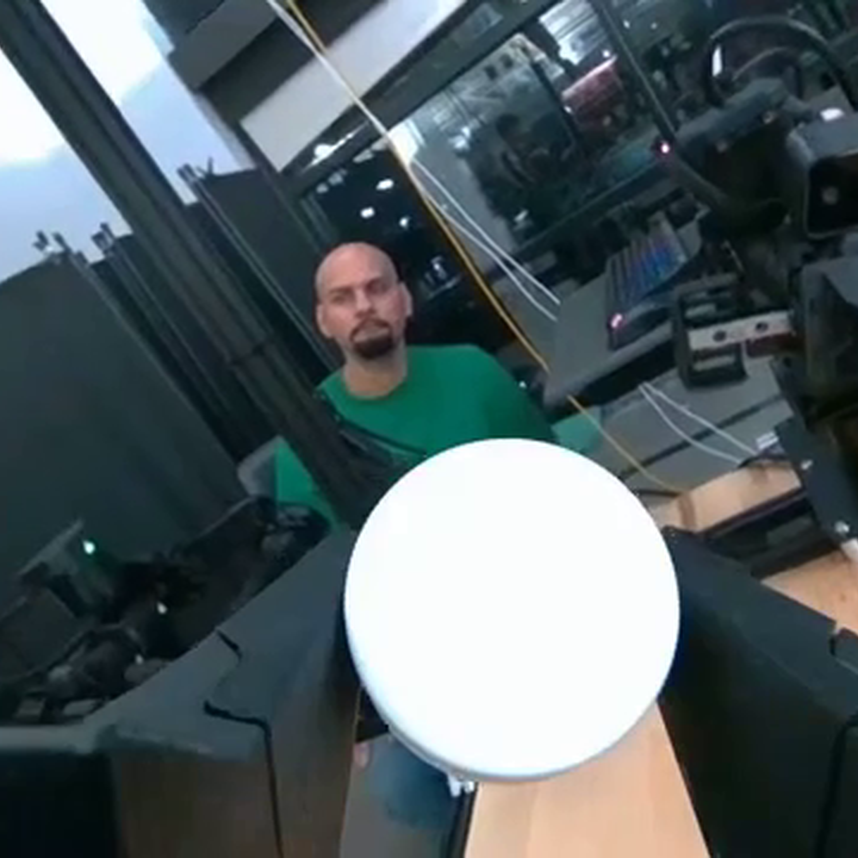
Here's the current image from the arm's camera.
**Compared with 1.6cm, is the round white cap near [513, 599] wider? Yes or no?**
Yes

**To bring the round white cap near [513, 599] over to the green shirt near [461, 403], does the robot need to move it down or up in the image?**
Up

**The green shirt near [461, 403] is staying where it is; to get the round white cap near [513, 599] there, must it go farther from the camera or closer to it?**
Farther

